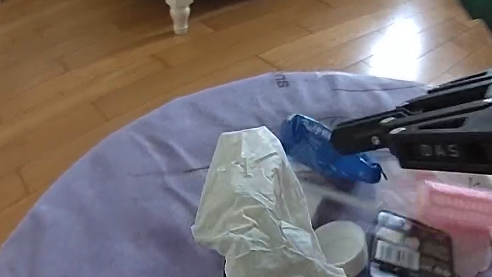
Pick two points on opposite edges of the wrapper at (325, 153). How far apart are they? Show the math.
Physical size ~ 7.2 cm
Edges: (283, 125), (370, 184)
Size in the image = sqrt((370 - 283)**2 + (184 - 125)**2) = 105 px
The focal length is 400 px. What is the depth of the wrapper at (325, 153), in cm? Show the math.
Distance = focal length * physical size / size in the image = 400 * 7.2 / 105 = 27.4 cm
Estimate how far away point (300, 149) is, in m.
0.266
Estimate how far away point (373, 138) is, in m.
0.215
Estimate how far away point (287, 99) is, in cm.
32.9
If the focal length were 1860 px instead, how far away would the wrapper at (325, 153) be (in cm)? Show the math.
Distance = focal length * physical size / size in the image = 1860 * 7.2 / 105 = 127.5 cm
